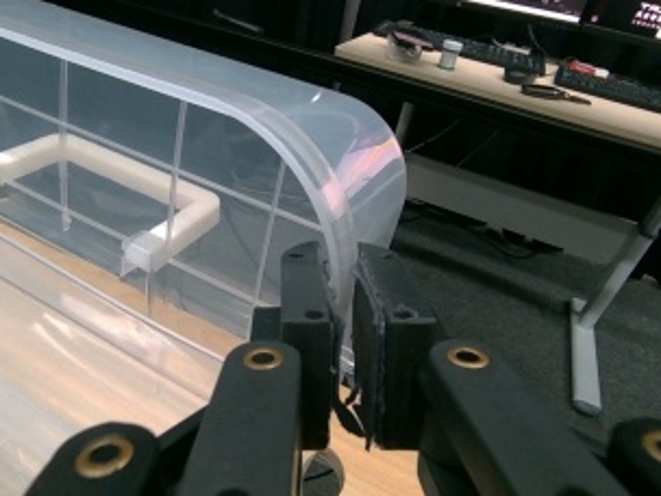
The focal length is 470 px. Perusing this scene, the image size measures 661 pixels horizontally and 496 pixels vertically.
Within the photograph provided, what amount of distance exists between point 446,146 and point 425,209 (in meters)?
0.367

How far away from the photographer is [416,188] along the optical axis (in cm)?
162.6

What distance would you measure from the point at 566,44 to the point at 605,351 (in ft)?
3.101

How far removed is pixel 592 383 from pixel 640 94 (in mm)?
780

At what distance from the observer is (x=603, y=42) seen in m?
1.293

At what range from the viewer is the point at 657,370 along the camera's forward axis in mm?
1535

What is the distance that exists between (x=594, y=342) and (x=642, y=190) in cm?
49.2

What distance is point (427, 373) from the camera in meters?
0.074

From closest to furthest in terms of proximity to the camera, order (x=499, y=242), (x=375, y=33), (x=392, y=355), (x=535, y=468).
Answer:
(x=535, y=468) < (x=392, y=355) < (x=375, y=33) < (x=499, y=242)

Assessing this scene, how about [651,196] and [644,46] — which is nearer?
[644,46]

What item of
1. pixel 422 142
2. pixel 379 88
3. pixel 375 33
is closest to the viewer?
pixel 379 88

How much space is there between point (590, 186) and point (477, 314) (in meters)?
0.608

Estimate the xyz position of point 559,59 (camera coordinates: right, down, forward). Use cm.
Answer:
(62.2, -51.3, 132.4)

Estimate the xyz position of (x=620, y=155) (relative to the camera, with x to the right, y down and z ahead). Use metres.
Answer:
(0.500, -0.160, 0.847)

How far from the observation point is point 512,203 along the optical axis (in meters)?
1.526

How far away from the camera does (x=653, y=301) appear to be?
183.7 cm

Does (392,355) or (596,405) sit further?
(596,405)

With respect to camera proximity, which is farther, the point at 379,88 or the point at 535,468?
the point at 379,88

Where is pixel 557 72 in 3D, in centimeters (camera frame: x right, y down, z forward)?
(54.9, -42.5, 118.0)

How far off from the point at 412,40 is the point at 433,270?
88.4cm

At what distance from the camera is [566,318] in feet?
5.443

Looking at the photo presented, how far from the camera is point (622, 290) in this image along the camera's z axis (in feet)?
6.112

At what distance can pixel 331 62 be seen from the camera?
964 millimetres
